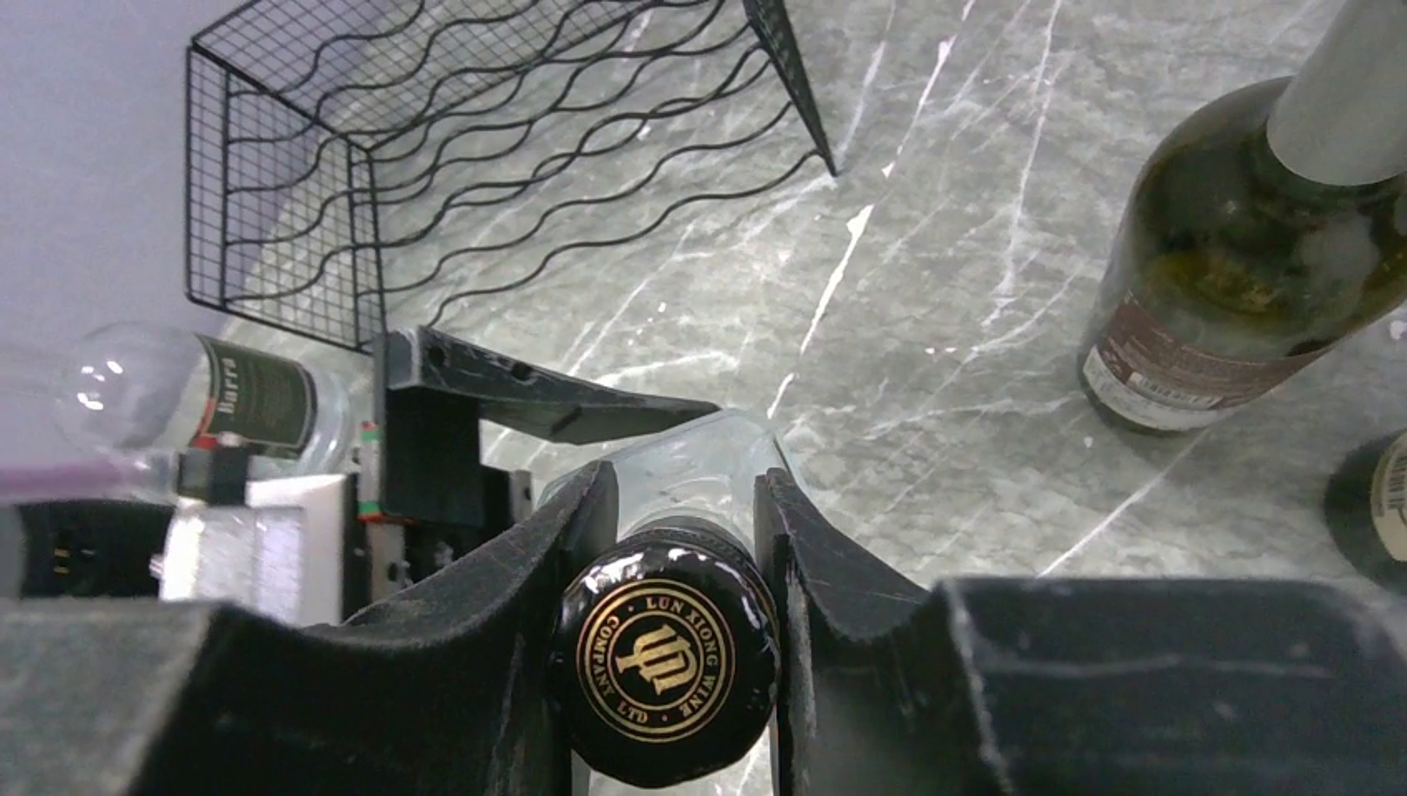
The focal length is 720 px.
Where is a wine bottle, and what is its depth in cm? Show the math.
Location: (1364, 496)
Endpoints: (1365, 445), (1365, 574)
Span in the image = 574 - 445 = 129 px
Physical span ≈ 5.5 cm
Depth = focal length × physical span / span in the image = 720 × 5.5 / 129 = 30.7 cm
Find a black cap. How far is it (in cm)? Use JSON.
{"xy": [666, 650], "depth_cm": 9.8}
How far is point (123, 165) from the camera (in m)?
0.556
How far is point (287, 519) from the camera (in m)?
0.174
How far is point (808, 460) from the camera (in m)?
0.418
